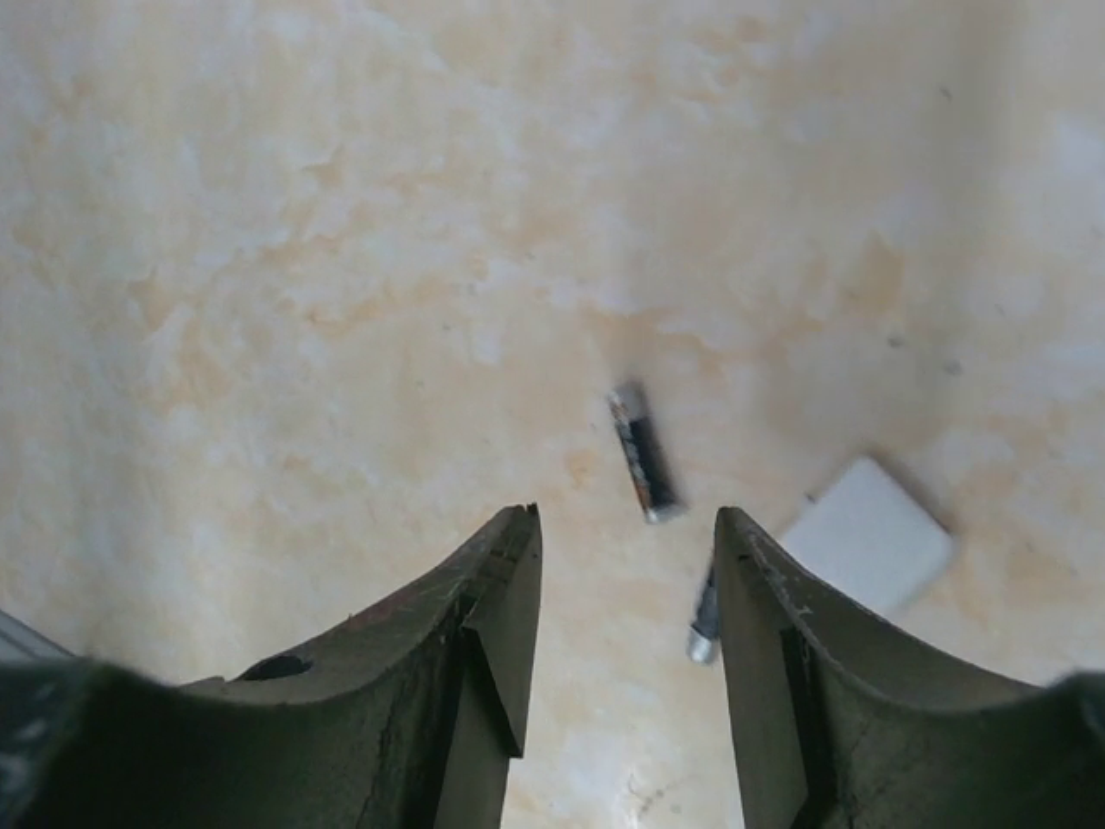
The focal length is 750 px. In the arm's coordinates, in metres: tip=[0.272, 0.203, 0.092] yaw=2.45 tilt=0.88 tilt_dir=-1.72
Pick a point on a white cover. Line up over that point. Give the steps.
White cover: pixel (864, 537)
Spot straight below the gripper: (772, 456)
Gap right in the image ~ 0.027 m
Gap up in the image ~ -0.020 m
Image right, in the arm's axes = (cos(yaw), sin(yaw)) = (cos(2.45), sin(2.45)) = (-0.770, 0.638)
Image up, in the arm's axes = (-sin(yaw), cos(yaw)) = (-0.638, -0.770)
Move = gap right * image right + gap up * image up = 0.027 * (-0.770, 0.638) + (-0.020) * (-0.638, -0.770) = (-0.008, 0.033) m
Target = tip + move = (0.272, 0.203) + (-0.008, 0.033) = (0.264, 0.236) m
Length of the move = sqrt((-0.008)**2 + 0.033**2) = 0.034 m
Lined up before the move (within 0.02 m)? 0.034 >= 0.02, so no
